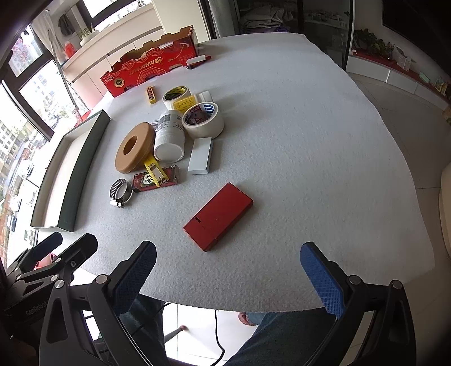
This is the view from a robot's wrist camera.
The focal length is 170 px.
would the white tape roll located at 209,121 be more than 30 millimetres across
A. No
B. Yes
B
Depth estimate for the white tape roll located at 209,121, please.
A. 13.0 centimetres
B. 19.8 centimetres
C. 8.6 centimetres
B
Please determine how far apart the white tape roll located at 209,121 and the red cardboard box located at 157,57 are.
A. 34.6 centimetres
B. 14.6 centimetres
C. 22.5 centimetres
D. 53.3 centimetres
A
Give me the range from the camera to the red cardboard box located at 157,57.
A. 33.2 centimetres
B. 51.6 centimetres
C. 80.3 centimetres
A
